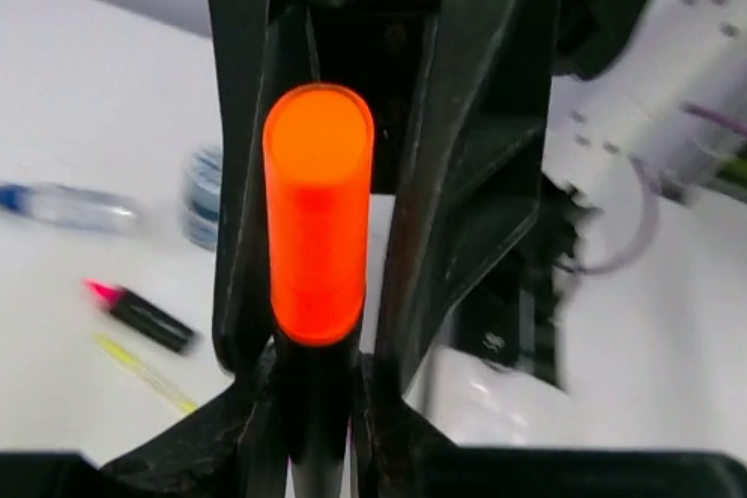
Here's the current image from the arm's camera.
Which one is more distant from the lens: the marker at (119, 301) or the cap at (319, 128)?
the marker
